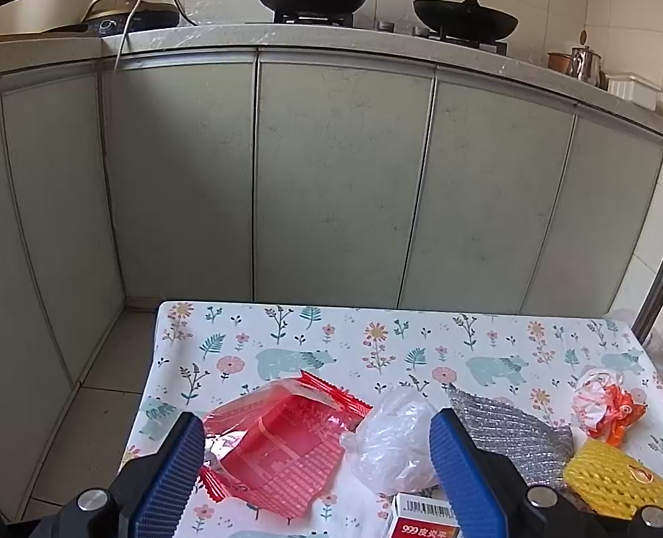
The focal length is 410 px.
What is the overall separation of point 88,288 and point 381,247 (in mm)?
744

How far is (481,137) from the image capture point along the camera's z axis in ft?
3.06

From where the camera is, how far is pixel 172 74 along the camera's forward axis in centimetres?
82.1

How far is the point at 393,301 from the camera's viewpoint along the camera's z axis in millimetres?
1154

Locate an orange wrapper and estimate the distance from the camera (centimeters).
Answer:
(609, 407), 27.3 centimeters

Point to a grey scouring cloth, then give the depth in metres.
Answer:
(512, 431), 0.236 metres

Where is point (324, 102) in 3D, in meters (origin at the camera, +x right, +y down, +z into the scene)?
(-0.015, -0.377, 0.883)

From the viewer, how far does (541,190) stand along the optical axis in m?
1.00

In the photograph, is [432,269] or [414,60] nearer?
[414,60]

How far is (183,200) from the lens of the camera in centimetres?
97.5

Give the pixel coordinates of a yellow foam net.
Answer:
[616,477]

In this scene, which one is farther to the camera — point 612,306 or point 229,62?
point 612,306

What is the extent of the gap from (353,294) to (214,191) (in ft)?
1.51

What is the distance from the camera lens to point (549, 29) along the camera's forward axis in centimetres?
126.0

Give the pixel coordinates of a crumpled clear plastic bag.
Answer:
[394, 447]

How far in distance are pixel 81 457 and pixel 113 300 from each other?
0.46 metres

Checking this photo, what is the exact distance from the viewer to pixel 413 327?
384 mm

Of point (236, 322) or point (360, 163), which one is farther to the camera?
point (360, 163)

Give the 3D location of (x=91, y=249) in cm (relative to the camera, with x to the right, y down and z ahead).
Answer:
(-57.7, -5.9, 88.2)

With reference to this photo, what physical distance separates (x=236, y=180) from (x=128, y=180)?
280 mm

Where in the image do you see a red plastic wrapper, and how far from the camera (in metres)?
(280,451), 0.257 metres

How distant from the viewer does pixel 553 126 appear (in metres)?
0.91
